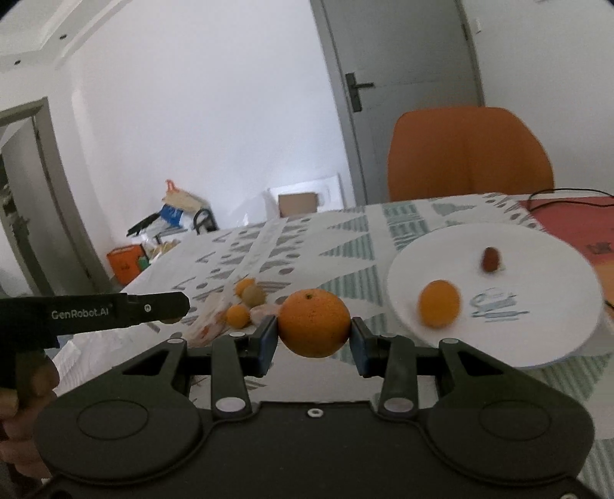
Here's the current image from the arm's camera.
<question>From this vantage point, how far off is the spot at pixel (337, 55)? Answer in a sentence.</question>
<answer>The distance from the camera to the spot at pixel (337, 55) is 133.7 centimetres.</answer>
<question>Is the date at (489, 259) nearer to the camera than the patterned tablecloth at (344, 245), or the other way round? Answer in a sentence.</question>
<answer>Measured from the camera, the closer of the patterned tablecloth at (344, 245) and the date at (489, 259) is the date.</answer>
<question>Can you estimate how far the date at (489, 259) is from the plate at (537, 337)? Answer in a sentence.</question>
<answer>Going straight from the plate at (537, 337) to the date at (489, 259) covers 10.4 centimetres.</answer>
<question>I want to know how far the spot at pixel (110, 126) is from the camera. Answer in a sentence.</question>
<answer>The estimated depth of the spot at pixel (110, 126) from the camera is 172.2 centimetres.</answer>
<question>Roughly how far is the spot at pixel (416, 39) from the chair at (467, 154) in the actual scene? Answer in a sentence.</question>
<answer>The direct distance between the spot at pixel (416, 39) and the chair at (467, 154) works out to 109.6 centimetres.</answer>
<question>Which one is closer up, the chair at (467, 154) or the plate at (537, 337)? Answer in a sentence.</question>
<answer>Out of the chair at (467, 154) and the plate at (537, 337), closest to the camera is the plate.</answer>
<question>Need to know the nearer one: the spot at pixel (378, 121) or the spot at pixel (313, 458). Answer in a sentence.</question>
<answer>Looking at the spot at pixel (378, 121) and the spot at pixel (313, 458), the camera sits closer to the spot at pixel (313, 458).</answer>
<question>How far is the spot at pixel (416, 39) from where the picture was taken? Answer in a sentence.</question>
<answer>The z-distance from the camera to the spot at pixel (416, 39) is 120.9 centimetres.</answer>
